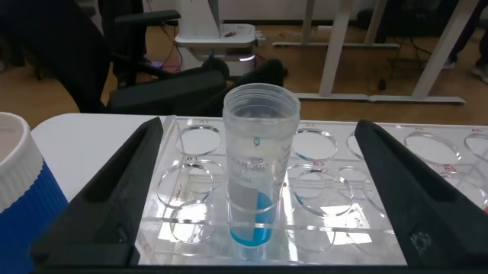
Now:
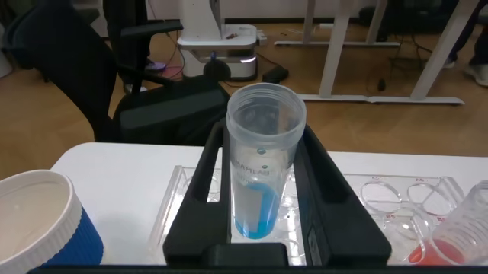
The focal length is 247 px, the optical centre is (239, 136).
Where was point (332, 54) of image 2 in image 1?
[331, 54]
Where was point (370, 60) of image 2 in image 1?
[370, 61]
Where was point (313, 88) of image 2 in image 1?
[312, 87]
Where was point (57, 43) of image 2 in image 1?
[43, 19]
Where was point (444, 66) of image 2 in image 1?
[445, 67]
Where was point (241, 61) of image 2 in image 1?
[239, 59]
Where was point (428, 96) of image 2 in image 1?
[430, 95]
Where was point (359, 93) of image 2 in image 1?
[360, 93]
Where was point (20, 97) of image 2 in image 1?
[12, 94]
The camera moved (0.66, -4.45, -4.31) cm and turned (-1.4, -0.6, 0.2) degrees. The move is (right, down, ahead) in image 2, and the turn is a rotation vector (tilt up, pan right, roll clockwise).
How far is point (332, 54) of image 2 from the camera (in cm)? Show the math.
Match in image 1: (331, 54)
Lens distortion: small
Without the rotation = (331, 54) rotated by (1.4, 0.6, -0.2) degrees = (334, 47)
Parallax in y = 47 - 54 = -7 px, too small to triangulate
Estimated depth ≈ 142.6 cm
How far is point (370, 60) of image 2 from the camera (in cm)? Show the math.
Match in image 1: (370, 61)
Lens distortion: small
Without the rotation = (370, 61) rotated by (1.4, 0.6, -0.2) degrees = (374, 53)
Parallax in y = 53 - 60 = -7 px, too small to triangulate
Estimated depth ≈ 209.7 cm
